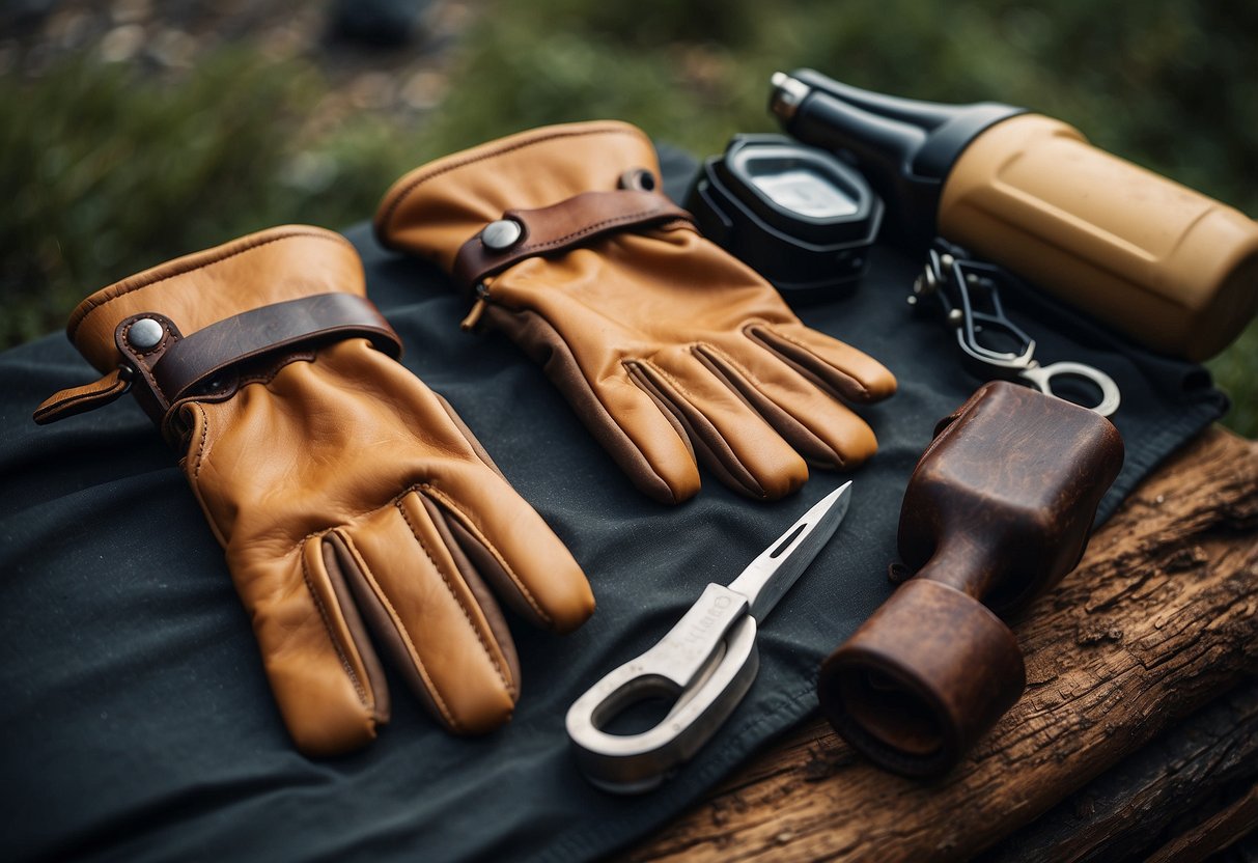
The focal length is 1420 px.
- width across the tan leather glove located at (330, 483): 10 centimeters
- the tan leather glove located at (330, 483) observed depth: 55 centimeters
